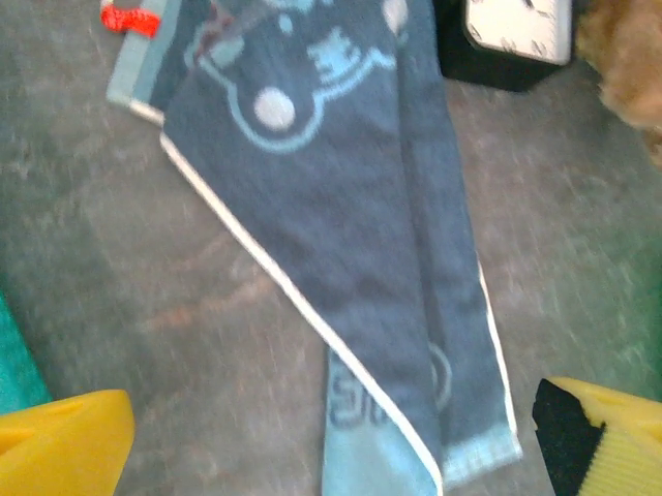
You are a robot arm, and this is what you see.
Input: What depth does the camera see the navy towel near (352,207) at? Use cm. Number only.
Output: 28.6
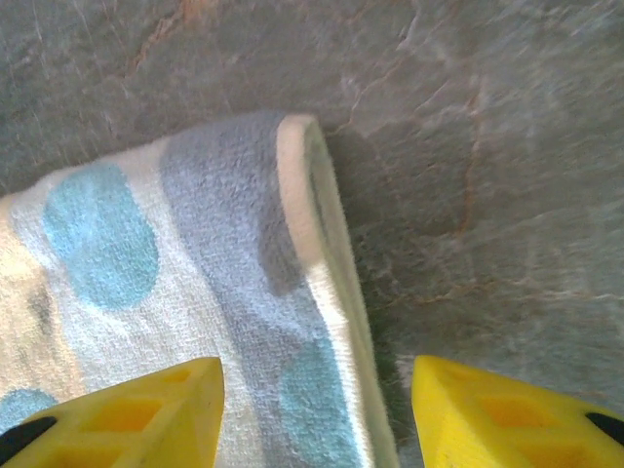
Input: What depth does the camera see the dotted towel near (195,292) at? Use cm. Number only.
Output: 10.9
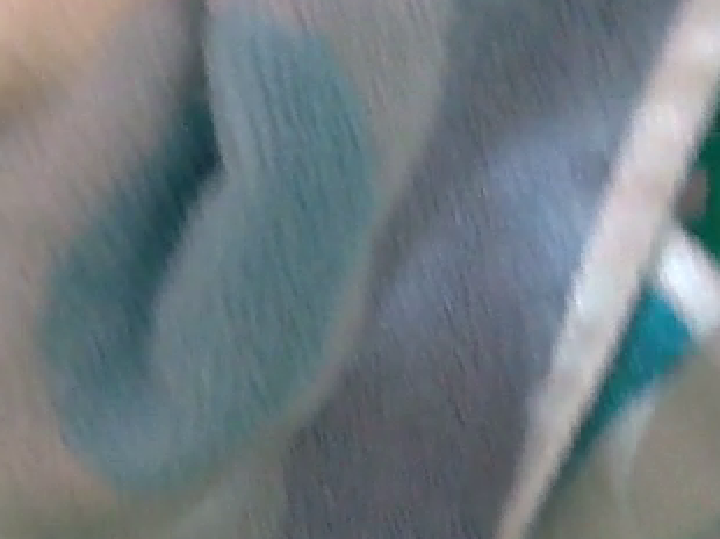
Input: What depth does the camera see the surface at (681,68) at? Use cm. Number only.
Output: 9.3
